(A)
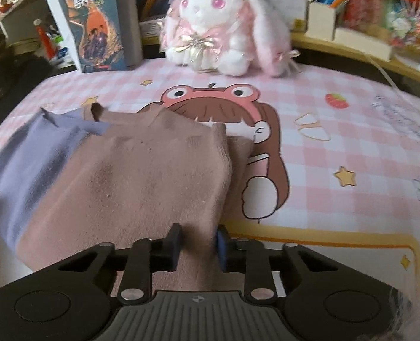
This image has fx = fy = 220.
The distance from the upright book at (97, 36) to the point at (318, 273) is 508 millimetres.
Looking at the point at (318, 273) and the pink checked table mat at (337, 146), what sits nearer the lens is the point at (318, 273).
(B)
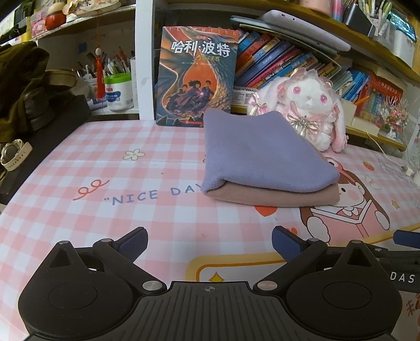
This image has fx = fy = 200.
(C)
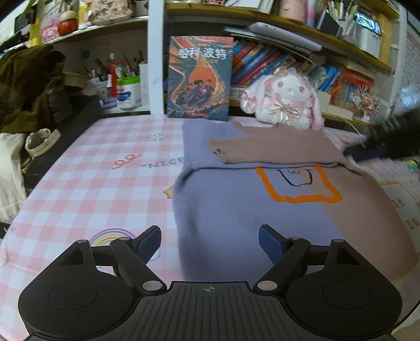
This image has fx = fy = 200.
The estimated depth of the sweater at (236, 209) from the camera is 242 millimetres.
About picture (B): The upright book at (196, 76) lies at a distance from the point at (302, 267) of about 393 millimetres.
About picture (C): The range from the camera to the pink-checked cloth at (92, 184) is 274 millimetres.
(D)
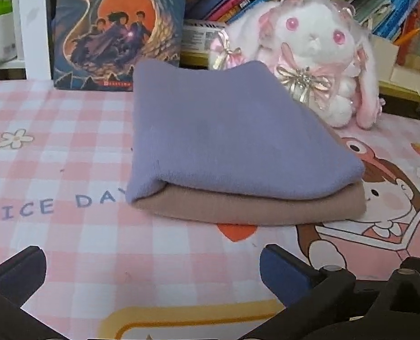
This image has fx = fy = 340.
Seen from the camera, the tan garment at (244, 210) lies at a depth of 255 millimetres.
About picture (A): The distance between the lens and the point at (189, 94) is 309 millimetres.
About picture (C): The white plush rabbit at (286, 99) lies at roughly 469 millimetres from the camera.
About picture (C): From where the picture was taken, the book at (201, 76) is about 457 millimetres away.
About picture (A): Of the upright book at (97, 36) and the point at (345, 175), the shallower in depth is the point at (345, 175).
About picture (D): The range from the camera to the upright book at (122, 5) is 365 millimetres.
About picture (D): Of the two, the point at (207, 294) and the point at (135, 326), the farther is the point at (207, 294).
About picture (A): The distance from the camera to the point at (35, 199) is 170 millimetres.
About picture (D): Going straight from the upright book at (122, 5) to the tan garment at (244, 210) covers 286 millimetres.
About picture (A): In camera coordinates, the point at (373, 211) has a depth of 170 millimetres.
